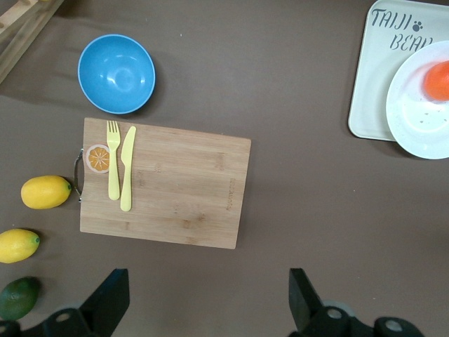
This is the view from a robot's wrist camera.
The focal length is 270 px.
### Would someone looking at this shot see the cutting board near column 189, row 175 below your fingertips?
no

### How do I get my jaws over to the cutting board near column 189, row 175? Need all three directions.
0.065 m left, then 0.019 m up, then 0.390 m forward

